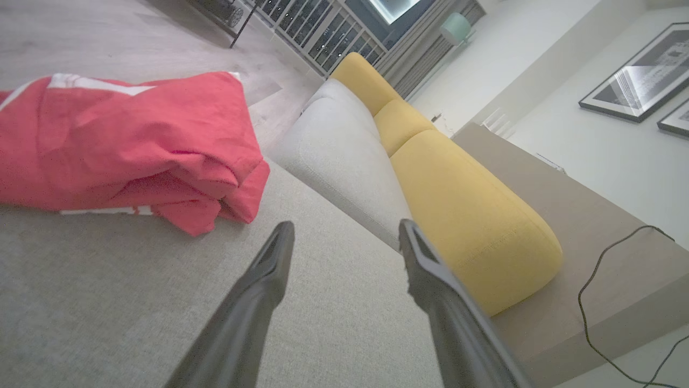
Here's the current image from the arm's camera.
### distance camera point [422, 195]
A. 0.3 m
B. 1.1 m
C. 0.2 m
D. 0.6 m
B

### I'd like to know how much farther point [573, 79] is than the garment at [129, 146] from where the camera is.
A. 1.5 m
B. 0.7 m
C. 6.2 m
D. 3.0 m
A

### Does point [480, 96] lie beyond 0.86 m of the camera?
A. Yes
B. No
A

